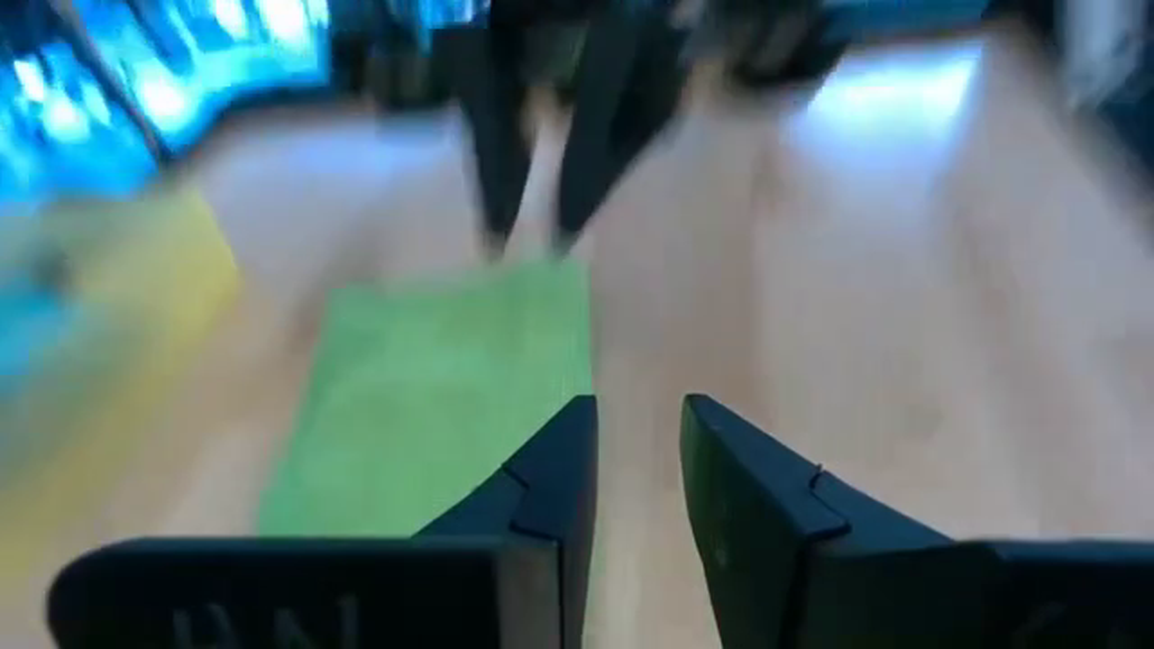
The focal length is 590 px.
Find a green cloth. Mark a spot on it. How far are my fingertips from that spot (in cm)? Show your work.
Where the fingertips would meet: pixel (636, 432), depth ≈ 11.0 cm
Green cloth: pixel (451, 363), depth ≈ 31.9 cm
Forward = object depth - fingertip depth = 31.9 - 11.0 = 20.9 cm
Right of the fingertips ≈ -8.1 cm
Down from the fingertips ≈ -0.1 cm
Total distance = sqrt(forward^2 + right^2 + down^2) = sqrt(20.9^2 + (-8.1)^2 + (-0.1)^2) = 22.4 cm
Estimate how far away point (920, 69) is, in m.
0.430
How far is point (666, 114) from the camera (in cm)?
21.0
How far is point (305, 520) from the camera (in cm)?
26.8
